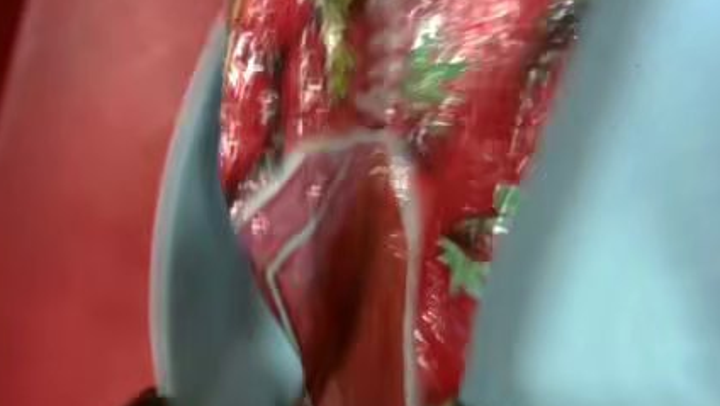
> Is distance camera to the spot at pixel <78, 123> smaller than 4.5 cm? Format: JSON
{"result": false}
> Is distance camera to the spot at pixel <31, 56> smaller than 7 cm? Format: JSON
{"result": false}
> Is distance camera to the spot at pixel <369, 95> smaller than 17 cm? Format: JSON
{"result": true}
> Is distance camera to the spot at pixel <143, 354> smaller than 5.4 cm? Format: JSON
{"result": false}
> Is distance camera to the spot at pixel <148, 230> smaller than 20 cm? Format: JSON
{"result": true}
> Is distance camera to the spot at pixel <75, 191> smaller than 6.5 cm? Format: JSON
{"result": false}
